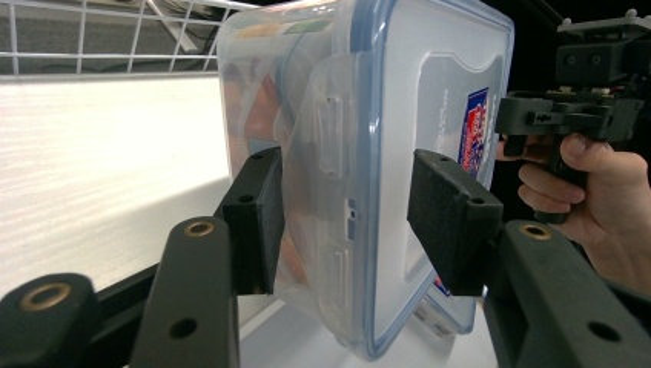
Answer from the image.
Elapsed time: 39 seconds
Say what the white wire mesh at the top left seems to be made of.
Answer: It seems to be made of metal wire with a white coating.
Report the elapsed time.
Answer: 39 seconds
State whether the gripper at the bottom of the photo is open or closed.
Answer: The gripper is open.
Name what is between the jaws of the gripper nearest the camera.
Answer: A clear plastic container with a blue-edged lid.
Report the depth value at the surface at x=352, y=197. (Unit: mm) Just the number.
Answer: 113
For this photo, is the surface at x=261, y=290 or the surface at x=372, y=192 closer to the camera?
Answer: surface at x=261, y=290
